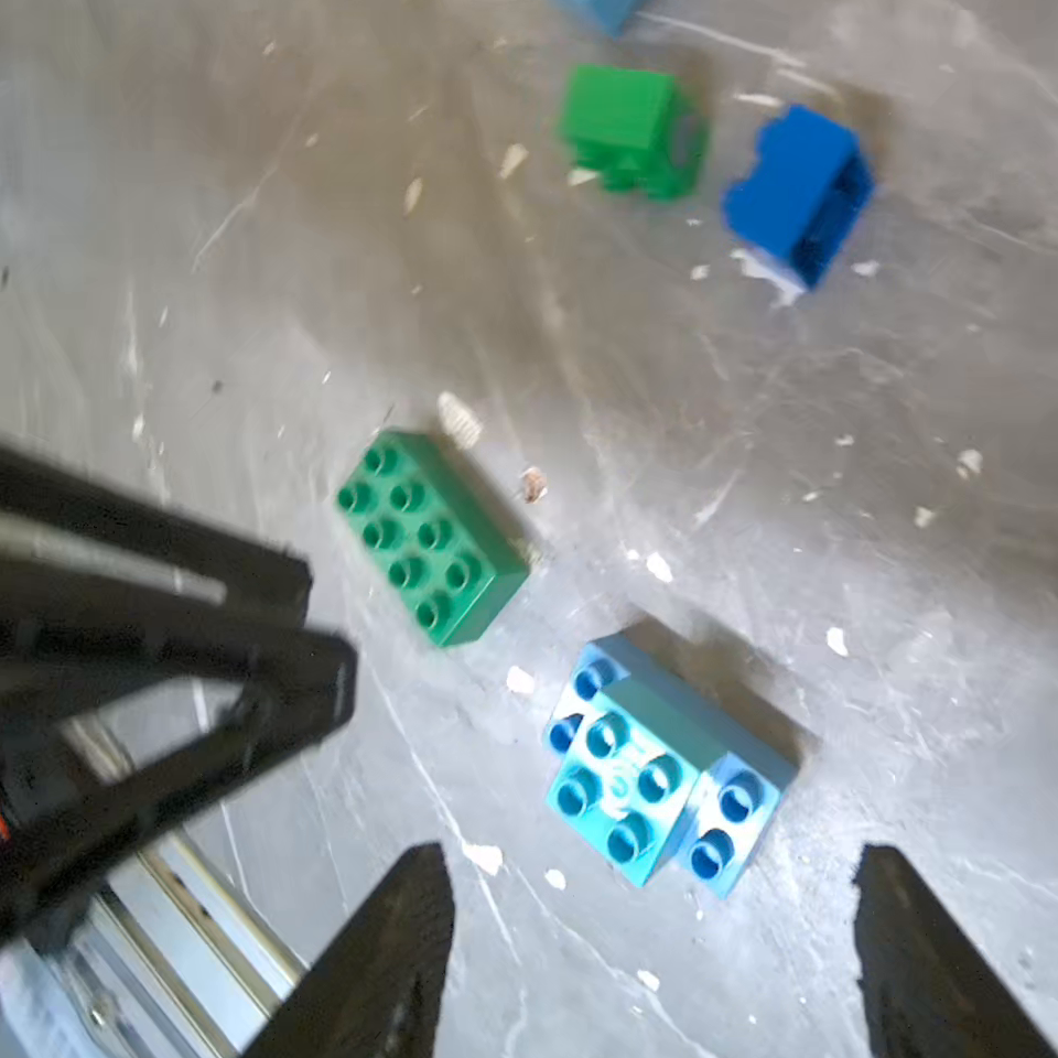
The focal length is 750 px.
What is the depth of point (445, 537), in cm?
22.8
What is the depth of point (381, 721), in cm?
26.3
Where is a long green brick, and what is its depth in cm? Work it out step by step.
Position in the image: (440, 549)
Edges: (382, 571), (476, 499)
Apparent span = sqrt((476 - 382)^2 + (571 - 499)^2) = 118 px
True span ≈ 3.5 cm
Depth = focal length * true span / apparent span = 750 * 3.5 / 118 = 22.2 cm
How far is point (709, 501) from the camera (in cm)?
21.5
